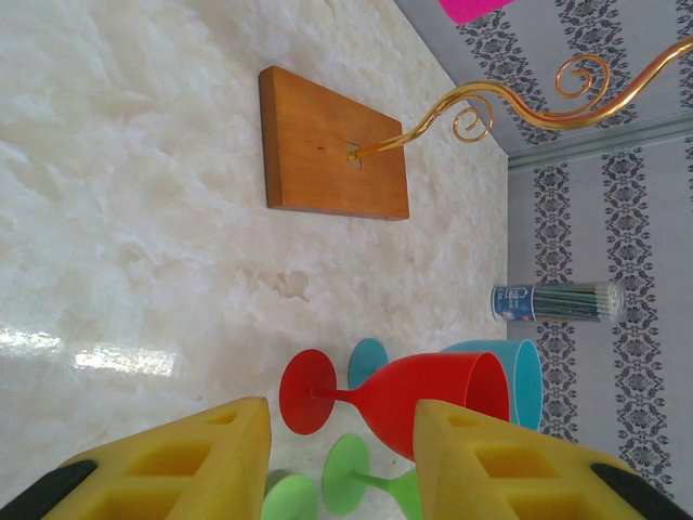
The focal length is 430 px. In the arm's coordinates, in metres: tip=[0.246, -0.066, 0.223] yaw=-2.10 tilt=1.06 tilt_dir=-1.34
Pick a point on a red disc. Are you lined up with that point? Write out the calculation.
Red disc: pixel (309, 374)
Spot straight below the gripper: (22, 373)
Gap right in the image ≈ 0.220 m
Gap up in the image ≈ -0.009 m
Image right, in the arm's axes = (cos(yaw), sin(yaw)) = (cos(-2.10), sin(-2.10)) = (-0.505, -0.863)
Image up, in the arm's axes = (-sin(yaw), cos(yaw)) = (0.863, -0.505)
Move = gap right * image right + gap up * image up = 0.220 * (-0.505, -0.863) + (-0.009) * (0.863, -0.505) = (-0.119, -0.185) m
New position = tip + move = (0.246, -0.066) + (-0.119, -0.185) = (0.127, -0.251) m
Distance to move = sqrt((-0.119)^2 + (-0.185)^2) = 0.220 m
Lined up (within 0.02 m)? 0.220 >= 0.02, so no
